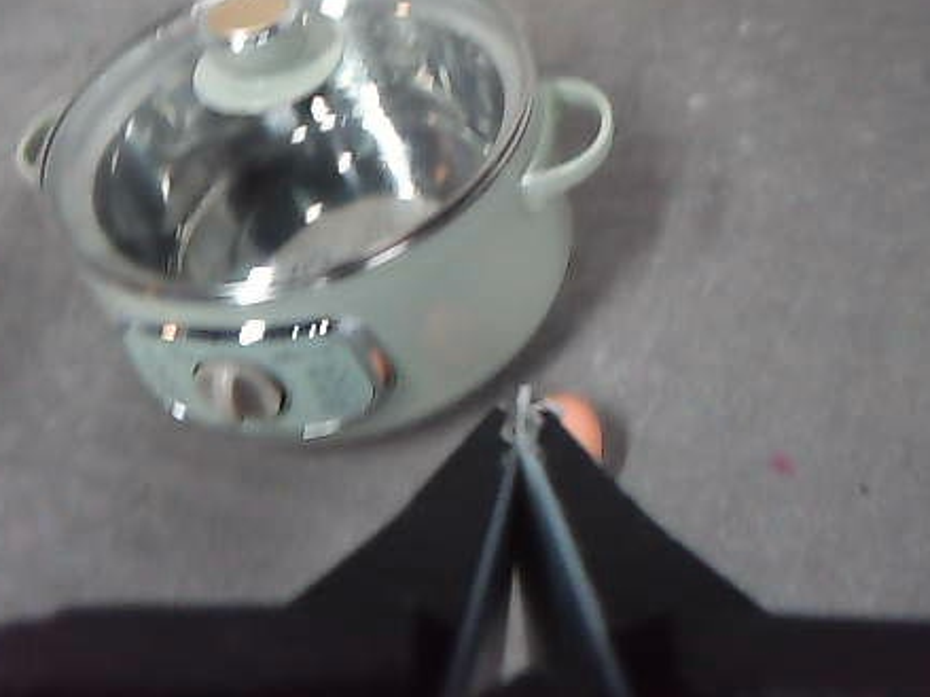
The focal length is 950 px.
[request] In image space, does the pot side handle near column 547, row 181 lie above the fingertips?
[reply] yes
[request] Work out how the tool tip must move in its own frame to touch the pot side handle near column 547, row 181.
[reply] right 0.9 cm, then down 5.6 cm, then forward 29.3 cm
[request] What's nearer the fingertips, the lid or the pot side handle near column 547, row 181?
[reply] the pot side handle
